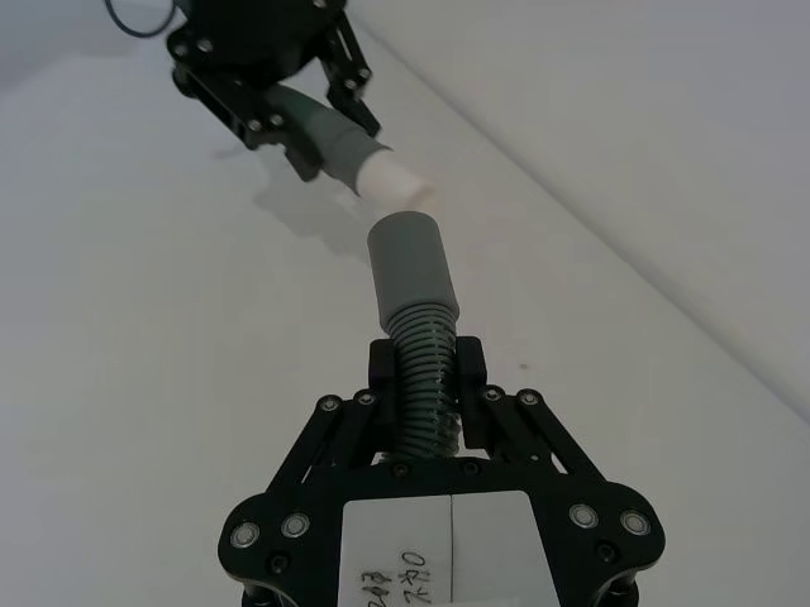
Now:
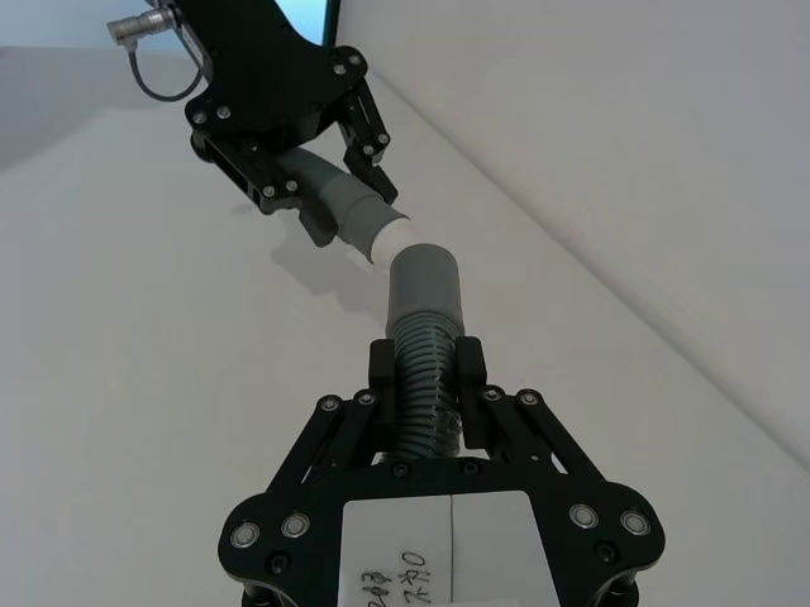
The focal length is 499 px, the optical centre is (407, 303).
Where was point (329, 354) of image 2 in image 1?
[317, 297]
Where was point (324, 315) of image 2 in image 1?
[312, 258]
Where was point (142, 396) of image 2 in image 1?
[121, 340]
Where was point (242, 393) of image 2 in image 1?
[226, 337]
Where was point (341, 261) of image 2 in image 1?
[328, 203]
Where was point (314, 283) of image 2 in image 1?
[301, 226]
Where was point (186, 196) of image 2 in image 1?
[165, 139]
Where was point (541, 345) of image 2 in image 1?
[538, 288]
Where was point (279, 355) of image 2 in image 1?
[264, 299]
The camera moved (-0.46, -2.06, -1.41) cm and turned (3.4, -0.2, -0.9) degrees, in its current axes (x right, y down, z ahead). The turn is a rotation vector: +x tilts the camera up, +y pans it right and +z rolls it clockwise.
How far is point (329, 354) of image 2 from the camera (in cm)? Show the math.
In image 1: (317, 297)
Lens distortion: small
Without the rotation = (317, 297) rotated by (-3.4, 0.2, 0.9) degrees = (319, 325)
Disparity in y = 325 - 354 = -29 px
Pixels from centre = 325 - 303 = 22 px
Depth = (focal length · move down - pixels from centre · move ahead) / disparity = (499 · (-2.06) - 22 · (-1.41)) / (-29) = (-1027.94 - (-31.02)) / (-29) = -996.92 / (-29) = 34.4 cm
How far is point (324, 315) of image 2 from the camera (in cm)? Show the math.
In image 1: (312, 258)
Lens distortion: small
Without the rotation = (312, 258) rotated by (-3.4, 0.2, 0.9) degrees = (315, 286)
Disparity in y = 286 - 315 = -29 px
Pixels from centre = 286 - 303 = -17 px
Depth = (focal length · move down - pixels from centre · move ahead) / disparity = (499 · (-2.06) - (-17) · (-1.41)) / (-29) = (-1027.94 - 23.97) / (-29) = -1051.91 / (-29) = 36.3 cm
